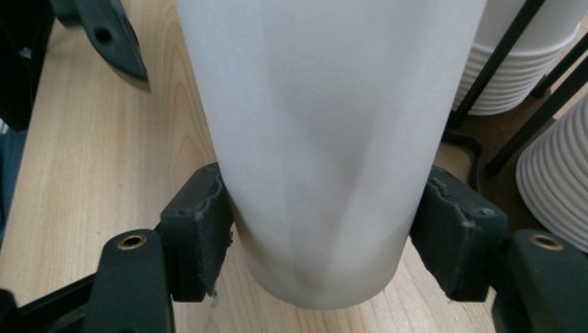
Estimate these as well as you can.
From where the camera sits, does pixel column 415, row 254 lie nearer than pixel column 232, row 179? Yes or no? No.
